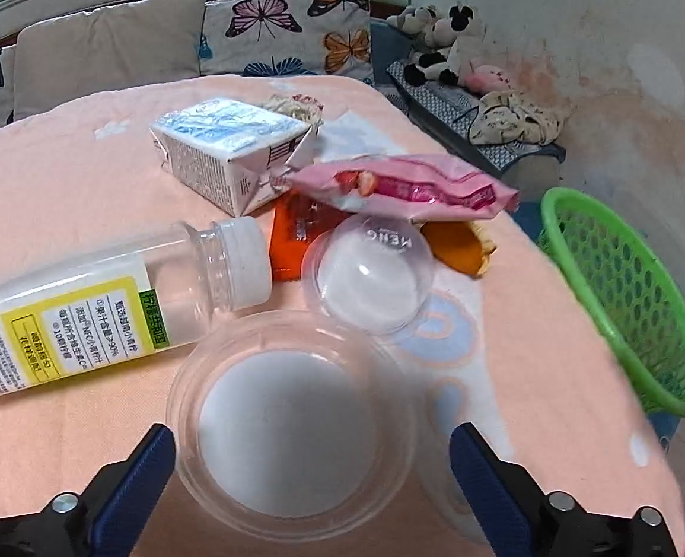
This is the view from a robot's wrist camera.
the spot at pixel (583, 500) z-depth:
13.2 centimeters
far object the orange packet seen at (296, 233) vs the yellow-green label seen at (92, 310):
the orange packet
range to the pink snack wrapper seen at (400, 188):
16.1 centimeters
the spot at pixel (357, 516) camera distance:
11.7 centimeters
the spot at pixel (410, 264) camera depth:
18.6 centimeters
the crumpled paper ball seen at (296, 105) z distance from camera:
25.6 centimeters
the spot at pixel (276, 126) z distance from camera:
20.9 centimeters
the crumpled paper ball seen at (296, 105) / the yellow-green label seen at (92, 310) distance:
21.4 centimeters
